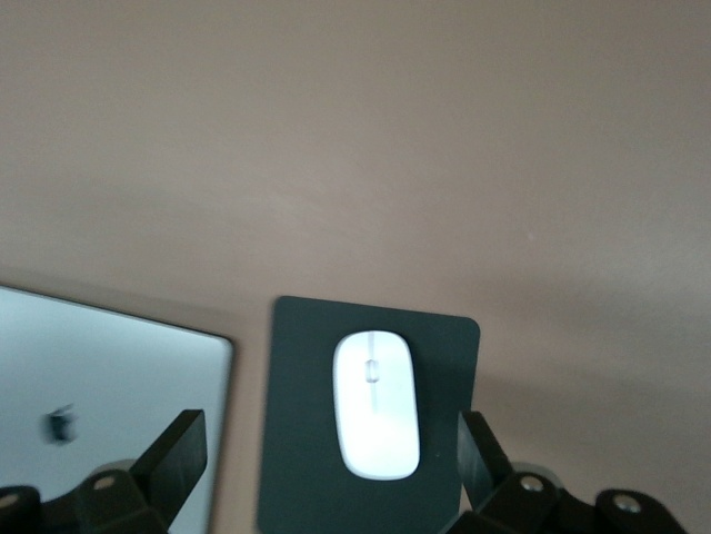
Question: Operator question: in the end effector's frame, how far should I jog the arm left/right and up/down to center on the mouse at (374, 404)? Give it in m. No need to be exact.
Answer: right: 0.02; down: 0.04

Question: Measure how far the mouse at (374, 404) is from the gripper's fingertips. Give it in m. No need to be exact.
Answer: 0.15

